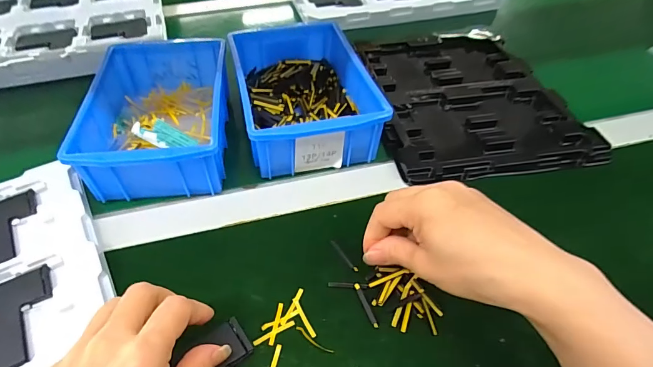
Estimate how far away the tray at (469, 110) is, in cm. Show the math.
Endpoints: (386, 151), (594, 128)
Actual size: about 25.7 cm
Size in the image = sqrt((594 - 386)^2 + (151 - 128)^2) = 209 px
Focal length: about 380 px
Depth = focal length * actual size / size in the image = 380 * 25.7 / 209 = 46.7 cm
